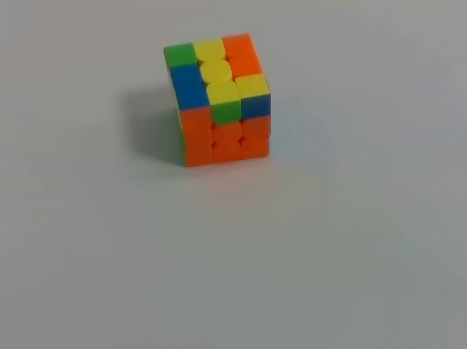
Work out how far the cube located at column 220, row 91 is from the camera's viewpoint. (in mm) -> 419 mm
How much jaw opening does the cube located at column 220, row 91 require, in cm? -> 5.5 cm
